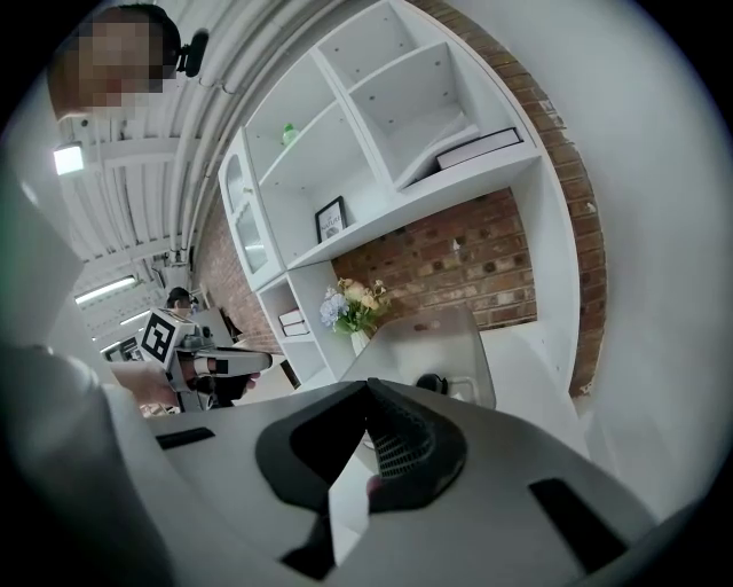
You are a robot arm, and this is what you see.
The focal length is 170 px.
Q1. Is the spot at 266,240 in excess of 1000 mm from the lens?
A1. no

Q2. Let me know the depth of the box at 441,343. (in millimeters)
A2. The depth is 479 mm.

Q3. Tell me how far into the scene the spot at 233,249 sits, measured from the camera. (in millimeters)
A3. Looks like 1351 mm.

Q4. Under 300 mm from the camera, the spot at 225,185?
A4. no

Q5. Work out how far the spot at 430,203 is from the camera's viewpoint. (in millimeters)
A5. Its depth is about 355 mm.

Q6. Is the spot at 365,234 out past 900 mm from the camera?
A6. no

